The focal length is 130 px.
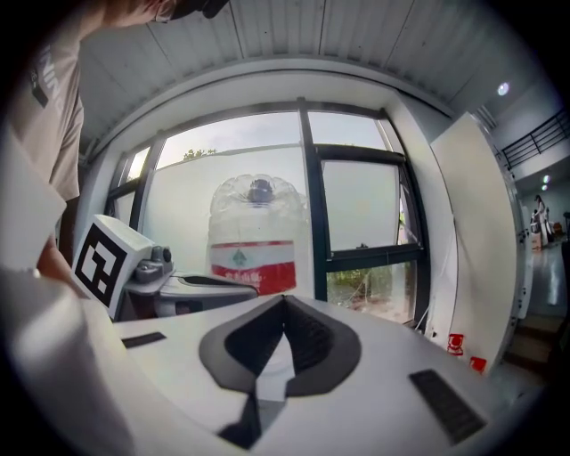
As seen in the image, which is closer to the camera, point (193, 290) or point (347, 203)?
point (193, 290)

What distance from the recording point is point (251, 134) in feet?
3.485

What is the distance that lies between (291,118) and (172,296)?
4.947 feet

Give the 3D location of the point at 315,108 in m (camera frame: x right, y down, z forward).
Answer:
(0.291, -1.196, 1.064)

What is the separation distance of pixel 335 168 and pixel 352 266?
0.750 m

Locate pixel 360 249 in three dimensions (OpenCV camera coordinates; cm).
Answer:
(47.9, 14.3, 80.5)

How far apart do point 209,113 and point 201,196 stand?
99.5 centimetres

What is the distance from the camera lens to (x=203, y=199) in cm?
97.2

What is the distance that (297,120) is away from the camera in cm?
107.6

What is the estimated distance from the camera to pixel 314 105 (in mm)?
1064

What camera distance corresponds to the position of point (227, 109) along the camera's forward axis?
1.071 meters

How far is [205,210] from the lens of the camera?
95.9 cm

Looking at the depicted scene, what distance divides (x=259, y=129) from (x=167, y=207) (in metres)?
1.107

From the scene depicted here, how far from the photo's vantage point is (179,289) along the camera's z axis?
0.104 m

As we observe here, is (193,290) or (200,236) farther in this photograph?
(200,236)

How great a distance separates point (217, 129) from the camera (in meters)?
1.102

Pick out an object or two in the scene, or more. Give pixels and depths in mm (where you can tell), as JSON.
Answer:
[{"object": "jug", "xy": [259, 232], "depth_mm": 242}, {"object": "water bottle", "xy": [260, 190]}]

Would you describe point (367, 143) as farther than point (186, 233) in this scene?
Yes
